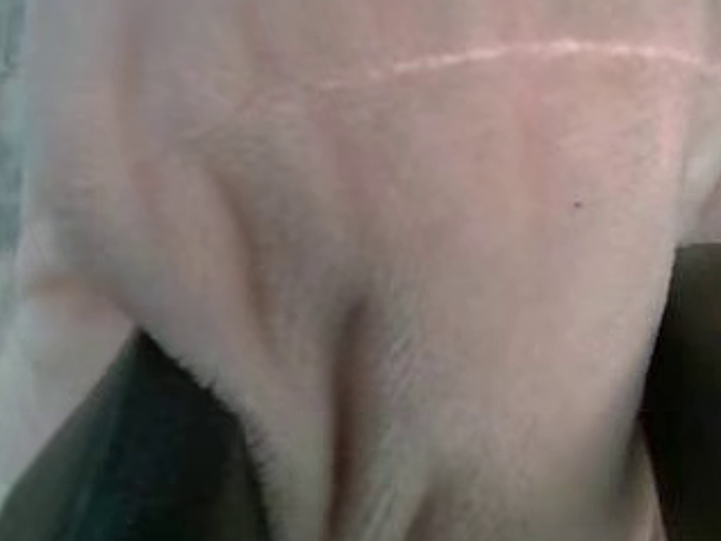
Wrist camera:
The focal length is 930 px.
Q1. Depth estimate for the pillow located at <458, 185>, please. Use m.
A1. 0.065 metres, roughly.

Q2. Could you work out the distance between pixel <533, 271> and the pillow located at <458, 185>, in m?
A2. Roughly 0.009 metres in a straight line.

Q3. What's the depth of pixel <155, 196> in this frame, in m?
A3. Maybe 0.064 metres.

